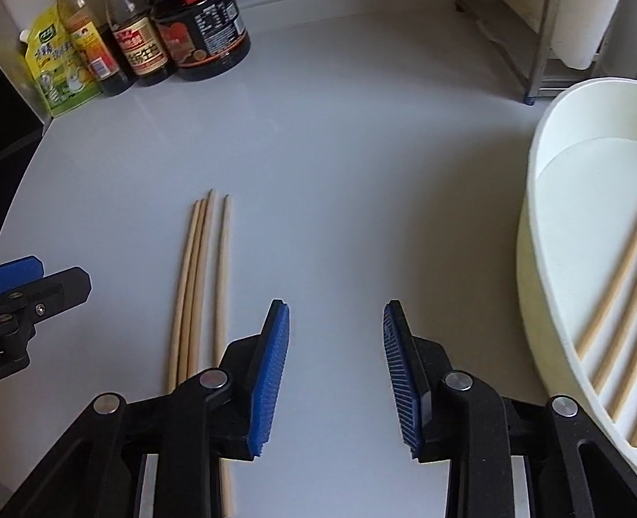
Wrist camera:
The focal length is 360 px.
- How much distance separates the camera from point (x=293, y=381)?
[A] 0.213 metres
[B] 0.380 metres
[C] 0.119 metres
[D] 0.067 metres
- A
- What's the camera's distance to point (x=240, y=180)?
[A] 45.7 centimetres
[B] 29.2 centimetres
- B
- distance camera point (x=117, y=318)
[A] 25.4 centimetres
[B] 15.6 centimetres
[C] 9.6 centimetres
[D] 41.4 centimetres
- A
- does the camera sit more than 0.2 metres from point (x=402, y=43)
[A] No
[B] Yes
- B
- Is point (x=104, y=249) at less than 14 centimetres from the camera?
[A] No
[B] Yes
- A
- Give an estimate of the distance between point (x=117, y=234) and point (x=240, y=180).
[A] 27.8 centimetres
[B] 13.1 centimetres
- B
